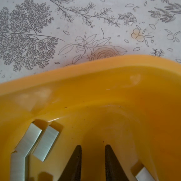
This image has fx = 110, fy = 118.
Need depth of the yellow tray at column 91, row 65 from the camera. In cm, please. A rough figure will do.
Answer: 5 cm.
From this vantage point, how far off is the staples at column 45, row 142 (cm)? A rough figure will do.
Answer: 10 cm.
